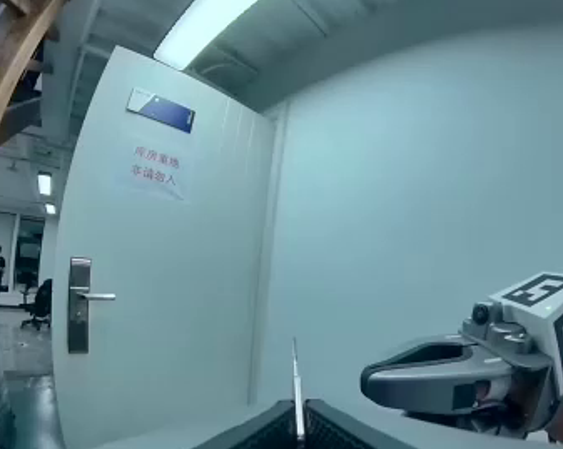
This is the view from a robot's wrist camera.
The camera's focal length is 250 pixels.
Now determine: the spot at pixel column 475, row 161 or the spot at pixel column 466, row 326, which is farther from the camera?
The spot at pixel column 475, row 161.
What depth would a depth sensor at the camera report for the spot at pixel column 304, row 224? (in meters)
About 1.186 metres.
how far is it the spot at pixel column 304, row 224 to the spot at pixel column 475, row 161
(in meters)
About 0.744 metres.
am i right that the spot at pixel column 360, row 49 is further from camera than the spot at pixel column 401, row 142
Yes.
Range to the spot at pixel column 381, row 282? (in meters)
About 0.879 metres.
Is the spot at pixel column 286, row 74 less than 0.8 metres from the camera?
No.
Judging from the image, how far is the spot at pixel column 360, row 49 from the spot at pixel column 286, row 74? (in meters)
About 0.498 metres.
